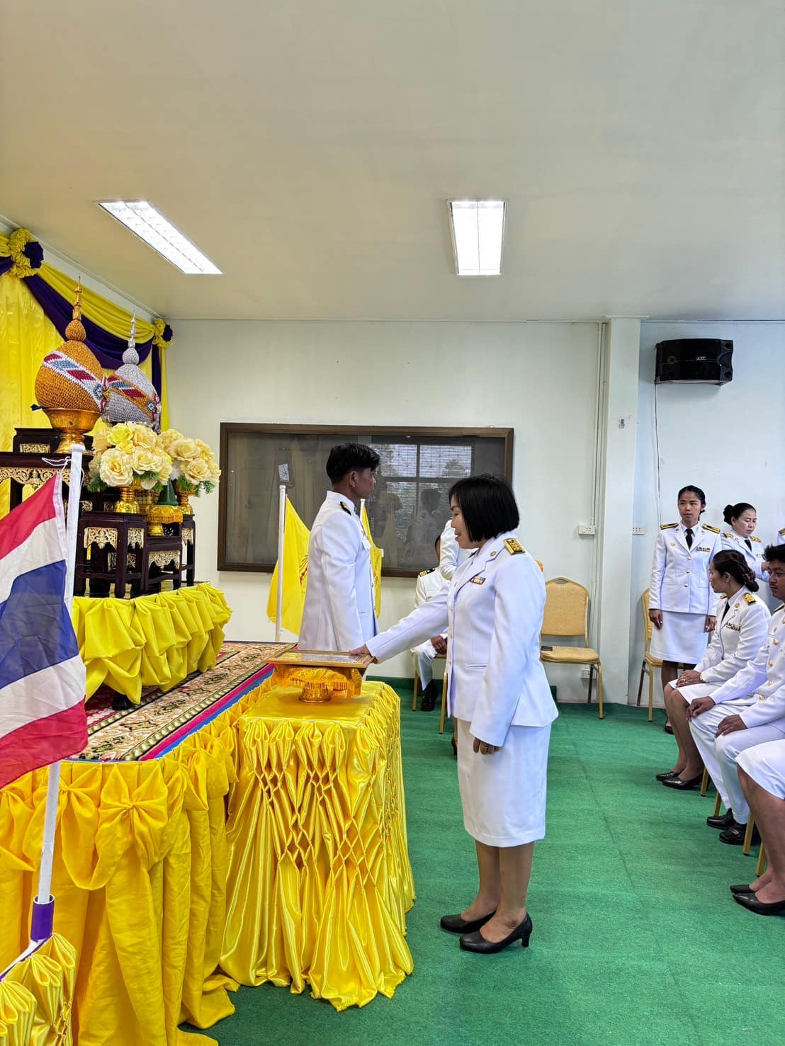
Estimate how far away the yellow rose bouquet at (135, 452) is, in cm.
260.9
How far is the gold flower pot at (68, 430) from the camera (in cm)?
267.0
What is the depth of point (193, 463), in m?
2.961
